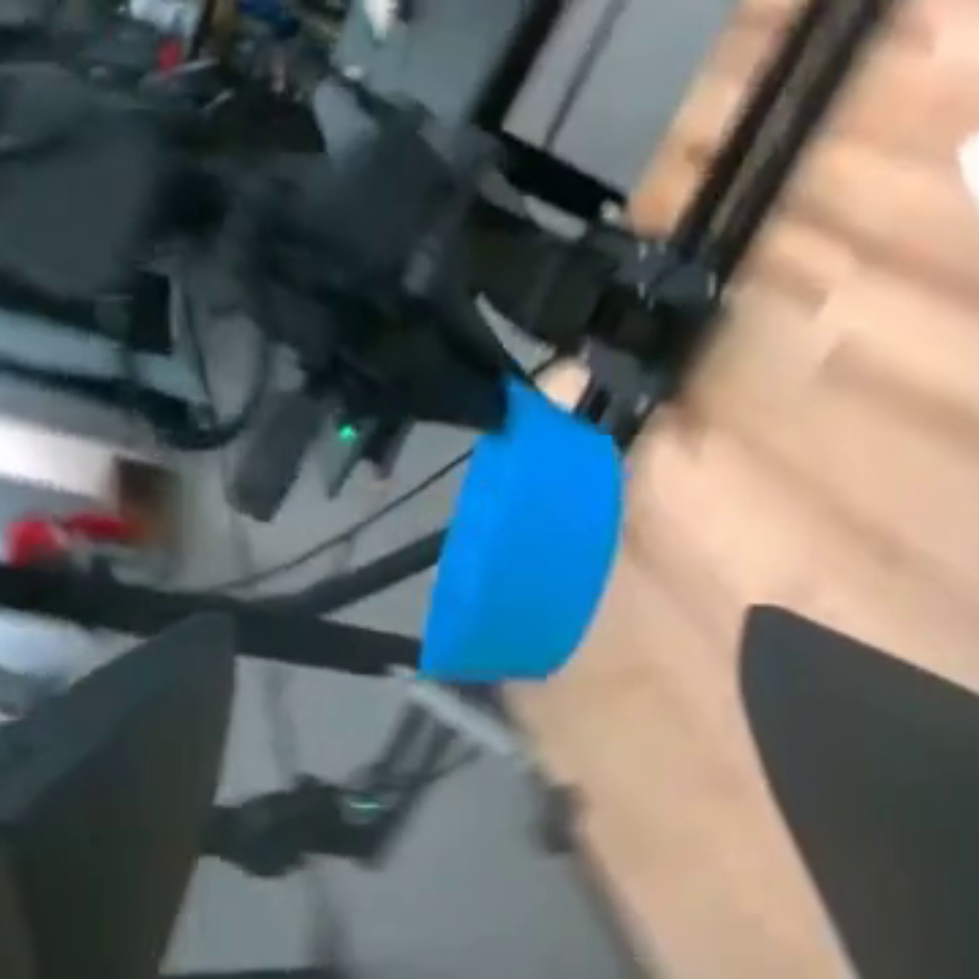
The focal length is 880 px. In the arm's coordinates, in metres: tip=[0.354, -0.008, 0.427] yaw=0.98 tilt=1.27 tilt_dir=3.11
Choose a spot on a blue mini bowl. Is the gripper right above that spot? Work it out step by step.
Blue mini bowl: at (528, 556)
Going straight down, the gripper lands: right of the picture
Gap right in the picture ≈ -0.115 m
Gap up in the picture ≈ 0.098 m
Picture right, in the arm's axes = (cos(yaw), sin(yaw)) = (cos(0.98), sin(0.98)) = (0.557, 0.830)
Picture up, in the arm's axes = (-sin(yaw), cos(yaw)) = (-0.830, 0.557)
Move = gap right × picture right + gap up × picture up = -0.115 × (0.557, 0.830) + 0.098 × (-0.830, 0.557) = (-0.145, -0.041) m
New position = tip + move = (0.354, -0.008) + (-0.145, -0.041) = (0.209, -0.049) m
Distance to move = √((-0.145)² + (-0.041)²) = 0.151 m
Lined up (within 0.02 m)? 0.151 ≥ 0.02, so no
